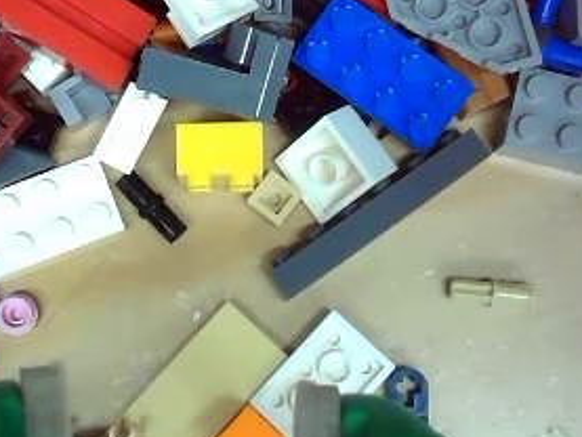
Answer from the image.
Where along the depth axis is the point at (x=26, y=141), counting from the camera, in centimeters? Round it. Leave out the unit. 23
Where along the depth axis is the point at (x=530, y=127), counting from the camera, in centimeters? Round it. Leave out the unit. 24
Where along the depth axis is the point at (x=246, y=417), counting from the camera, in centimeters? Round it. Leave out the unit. 22
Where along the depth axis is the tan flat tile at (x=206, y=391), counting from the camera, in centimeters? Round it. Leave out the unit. 23
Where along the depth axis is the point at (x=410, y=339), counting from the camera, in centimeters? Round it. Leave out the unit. 24
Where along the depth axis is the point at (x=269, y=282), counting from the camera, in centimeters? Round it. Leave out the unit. 24
